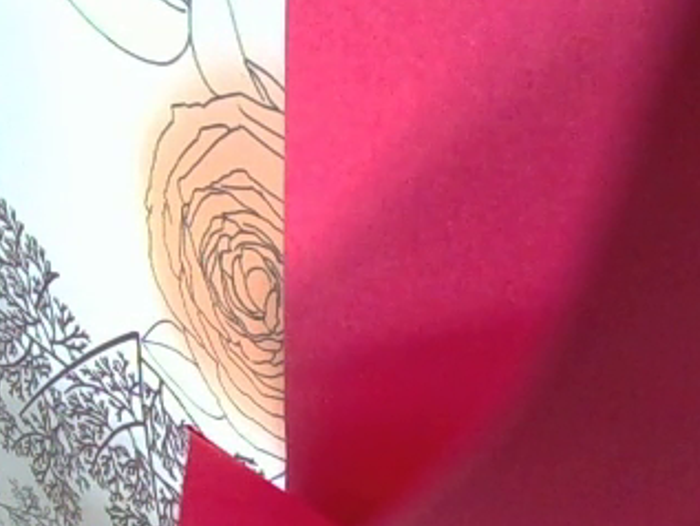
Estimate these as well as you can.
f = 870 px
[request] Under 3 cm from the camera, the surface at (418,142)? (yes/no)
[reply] No
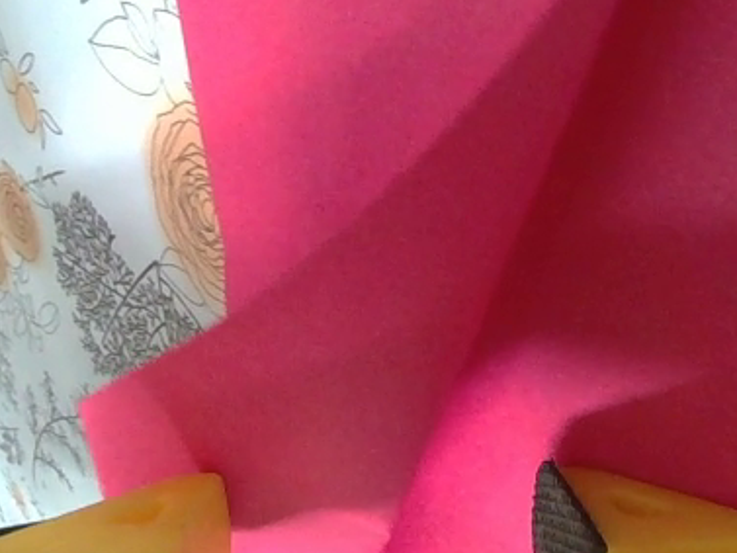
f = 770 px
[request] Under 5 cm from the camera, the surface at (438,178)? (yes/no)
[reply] No
